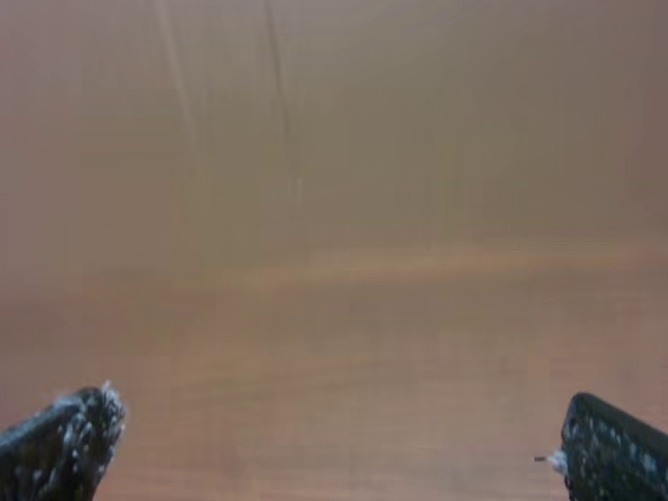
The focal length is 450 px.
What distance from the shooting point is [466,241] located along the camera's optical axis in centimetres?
61.9

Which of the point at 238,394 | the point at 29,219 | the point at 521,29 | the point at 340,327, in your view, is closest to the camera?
the point at 238,394

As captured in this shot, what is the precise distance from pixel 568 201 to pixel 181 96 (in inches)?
20.95

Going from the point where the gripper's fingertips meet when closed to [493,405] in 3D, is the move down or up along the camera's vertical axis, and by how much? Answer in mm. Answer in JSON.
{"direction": "down", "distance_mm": 85}

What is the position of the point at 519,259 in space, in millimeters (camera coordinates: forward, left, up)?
(549, -229, -11)

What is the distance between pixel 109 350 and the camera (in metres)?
0.503

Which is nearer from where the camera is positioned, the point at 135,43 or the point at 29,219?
the point at 135,43

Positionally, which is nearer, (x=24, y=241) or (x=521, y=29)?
(x=521, y=29)

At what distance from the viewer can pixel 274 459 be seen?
0.330 meters

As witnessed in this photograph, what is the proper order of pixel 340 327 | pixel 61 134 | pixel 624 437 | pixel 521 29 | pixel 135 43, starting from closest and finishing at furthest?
1. pixel 624 437
2. pixel 340 327
3. pixel 521 29
4. pixel 135 43
5. pixel 61 134

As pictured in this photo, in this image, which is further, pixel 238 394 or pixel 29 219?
pixel 29 219

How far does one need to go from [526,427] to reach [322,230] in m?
0.400

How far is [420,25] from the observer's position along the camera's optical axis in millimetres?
529

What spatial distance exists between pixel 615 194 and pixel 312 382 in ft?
1.499

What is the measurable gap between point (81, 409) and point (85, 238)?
729 mm

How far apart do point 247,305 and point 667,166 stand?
1.793ft

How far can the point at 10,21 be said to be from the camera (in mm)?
604

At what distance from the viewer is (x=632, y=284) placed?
462 mm

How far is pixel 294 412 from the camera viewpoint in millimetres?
372

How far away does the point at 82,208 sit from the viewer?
27.69 inches

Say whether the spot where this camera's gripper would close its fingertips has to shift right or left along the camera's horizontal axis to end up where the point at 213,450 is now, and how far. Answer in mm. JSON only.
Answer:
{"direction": "left", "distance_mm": 94}

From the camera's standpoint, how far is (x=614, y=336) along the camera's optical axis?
1.294ft

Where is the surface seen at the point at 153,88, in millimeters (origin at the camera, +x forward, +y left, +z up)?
(611, 243, 219)

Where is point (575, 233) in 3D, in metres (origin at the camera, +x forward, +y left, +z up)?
(0.591, -0.322, 0.023)

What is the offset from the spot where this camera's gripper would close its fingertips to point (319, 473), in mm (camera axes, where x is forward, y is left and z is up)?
(218, 12, -121)

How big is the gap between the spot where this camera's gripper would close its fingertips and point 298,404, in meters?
0.302

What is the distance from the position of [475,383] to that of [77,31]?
64.5 cm
